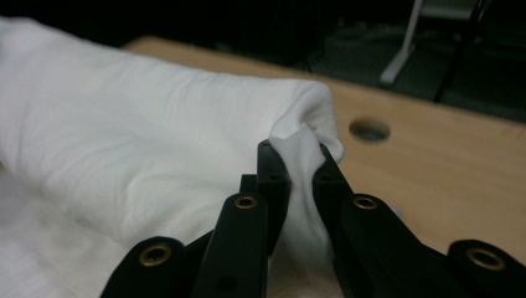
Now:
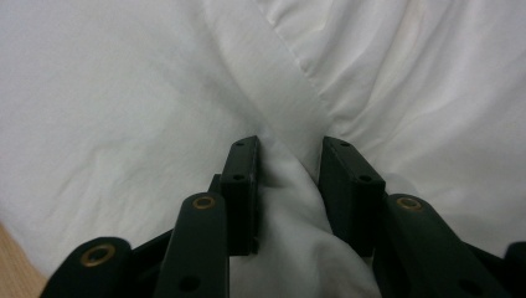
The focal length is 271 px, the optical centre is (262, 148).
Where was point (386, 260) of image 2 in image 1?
on the gripper
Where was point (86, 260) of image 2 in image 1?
on the gripper
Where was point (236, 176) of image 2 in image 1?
on the gripper
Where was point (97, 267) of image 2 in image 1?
on the gripper
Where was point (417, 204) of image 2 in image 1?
on the gripper
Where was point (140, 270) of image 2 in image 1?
on the gripper
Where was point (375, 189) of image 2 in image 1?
on the gripper
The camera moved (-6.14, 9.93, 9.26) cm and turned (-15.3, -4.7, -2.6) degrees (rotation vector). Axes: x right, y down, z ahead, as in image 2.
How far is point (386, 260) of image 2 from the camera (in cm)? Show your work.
Same point in image 1: it moves with the camera, so can't triangulate
Depth by eye ≈ 7.0 cm
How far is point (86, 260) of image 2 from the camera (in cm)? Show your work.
Same point in image 1: it moves with the camera, so can't triangulate
Depth by eye ≈ 5.7 cm
